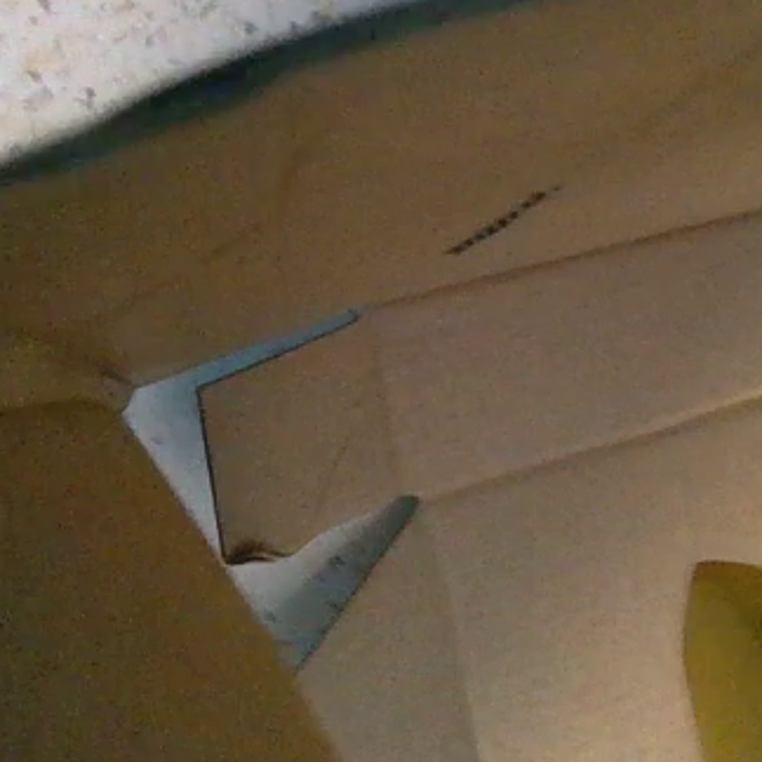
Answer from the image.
With respect to the gripper tips, the lateral displacement of the box at <650, 210> is 1.5 in right.
The box at <650, 210> is at a depth of 7.0 in.
To bring the jaws onto the box at <650, 210> vertically in the wrist view, the gripper should travel 0.1 in up.
